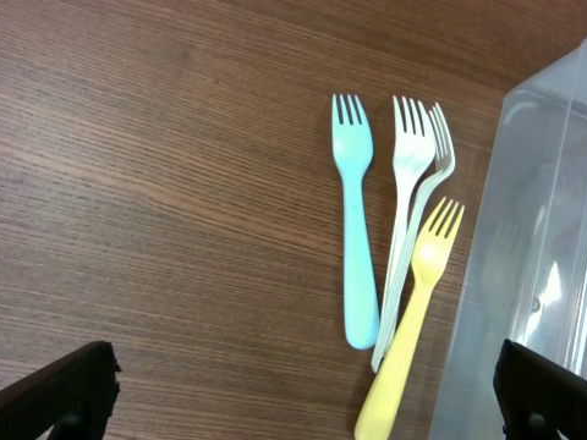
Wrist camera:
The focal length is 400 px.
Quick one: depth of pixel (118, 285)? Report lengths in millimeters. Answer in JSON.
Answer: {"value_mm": 221}
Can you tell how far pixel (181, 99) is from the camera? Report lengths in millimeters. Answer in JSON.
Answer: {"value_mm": 236}
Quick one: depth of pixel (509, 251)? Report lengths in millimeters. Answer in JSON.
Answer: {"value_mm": 267}
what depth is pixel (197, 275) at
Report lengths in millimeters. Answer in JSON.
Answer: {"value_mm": 229}
